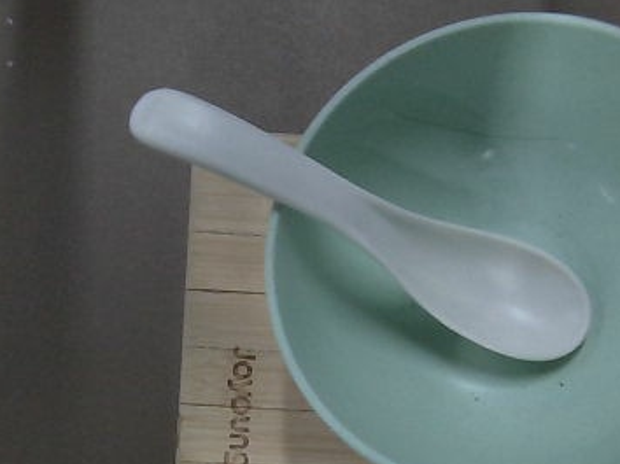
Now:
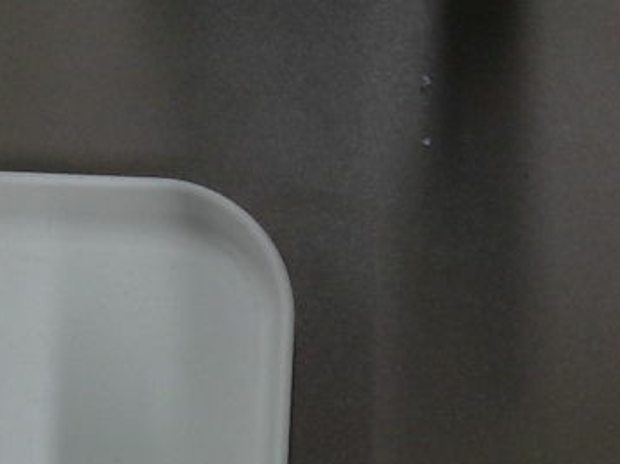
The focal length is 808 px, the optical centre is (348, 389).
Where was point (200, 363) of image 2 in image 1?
out of view
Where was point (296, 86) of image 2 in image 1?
out of view
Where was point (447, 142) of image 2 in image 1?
[16, 63]
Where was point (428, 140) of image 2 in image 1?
[3, 62]
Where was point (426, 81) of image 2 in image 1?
[3, 21]
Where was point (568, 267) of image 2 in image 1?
[95, 147]
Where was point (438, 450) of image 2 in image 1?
[8, 265]
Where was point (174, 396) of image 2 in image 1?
out of view
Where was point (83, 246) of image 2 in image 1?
out of view
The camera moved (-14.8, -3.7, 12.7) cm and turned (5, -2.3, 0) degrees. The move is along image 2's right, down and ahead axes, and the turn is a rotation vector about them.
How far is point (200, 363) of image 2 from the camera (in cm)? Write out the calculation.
Match in image 1: out of view, so can't triangulate
Depth ≈ 20.9 cm
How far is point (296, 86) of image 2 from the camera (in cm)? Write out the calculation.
Match in image 1: out of view, so can't triangulate
Depth ≈ 21.7 cm
